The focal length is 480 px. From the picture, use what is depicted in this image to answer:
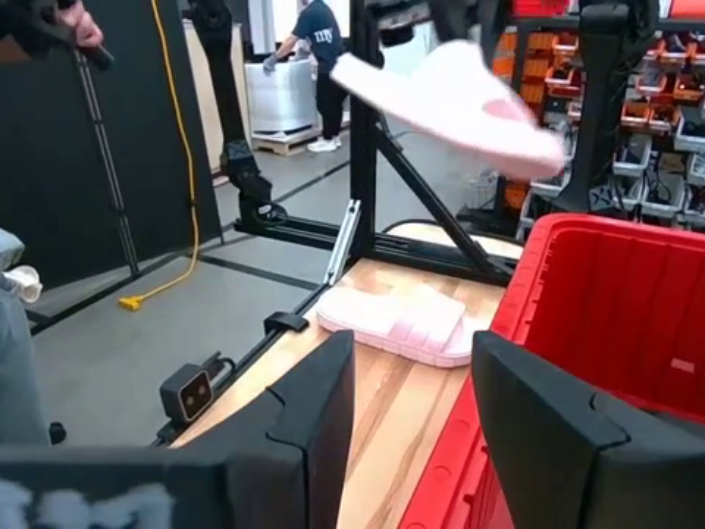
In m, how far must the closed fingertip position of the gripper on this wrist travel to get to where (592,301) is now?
0.461

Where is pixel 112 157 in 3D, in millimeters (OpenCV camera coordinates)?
(-1165, -518, 2324)

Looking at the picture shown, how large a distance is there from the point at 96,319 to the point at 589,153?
2.172m

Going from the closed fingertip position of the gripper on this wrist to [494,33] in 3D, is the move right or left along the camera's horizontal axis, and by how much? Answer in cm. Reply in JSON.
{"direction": "right", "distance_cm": 10.8}

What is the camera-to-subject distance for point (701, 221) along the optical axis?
6.547 ft

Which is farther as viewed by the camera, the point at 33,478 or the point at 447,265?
the point at 447,265

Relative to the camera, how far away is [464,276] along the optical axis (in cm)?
78.0

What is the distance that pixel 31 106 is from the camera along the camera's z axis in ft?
6.619

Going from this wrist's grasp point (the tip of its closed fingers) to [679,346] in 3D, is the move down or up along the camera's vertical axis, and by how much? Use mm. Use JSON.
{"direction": "down", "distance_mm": 65}

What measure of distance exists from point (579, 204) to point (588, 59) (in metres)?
0.187

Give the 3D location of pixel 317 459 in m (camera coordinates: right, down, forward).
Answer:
(-0.005, 0.027, 0.066)

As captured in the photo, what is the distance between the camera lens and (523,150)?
318 millimetres

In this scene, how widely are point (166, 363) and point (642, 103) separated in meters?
2.244

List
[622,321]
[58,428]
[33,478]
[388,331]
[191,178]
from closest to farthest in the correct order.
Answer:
[33,478], [622,321], [388,331], [58,428], [191,178]

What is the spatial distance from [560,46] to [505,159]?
2.222 meters

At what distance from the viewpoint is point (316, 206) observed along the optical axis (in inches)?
125.63

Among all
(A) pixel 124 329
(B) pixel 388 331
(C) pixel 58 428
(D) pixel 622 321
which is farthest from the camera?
(A) pixel 124 329

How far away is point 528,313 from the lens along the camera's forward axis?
0.342 m

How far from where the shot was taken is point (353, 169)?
779mm

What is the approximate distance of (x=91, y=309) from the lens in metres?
2.242

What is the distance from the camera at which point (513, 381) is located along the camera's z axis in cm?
8.0

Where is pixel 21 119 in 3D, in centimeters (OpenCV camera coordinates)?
(-138.9, -60.8, 200.9)

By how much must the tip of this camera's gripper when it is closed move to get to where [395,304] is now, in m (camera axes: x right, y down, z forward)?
(0.048, 0.038, 0.557)

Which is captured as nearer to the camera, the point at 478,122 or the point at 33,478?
the point at 33,478

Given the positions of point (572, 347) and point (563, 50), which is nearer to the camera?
point (572, 347)

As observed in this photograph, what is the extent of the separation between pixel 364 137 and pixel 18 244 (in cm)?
82.3
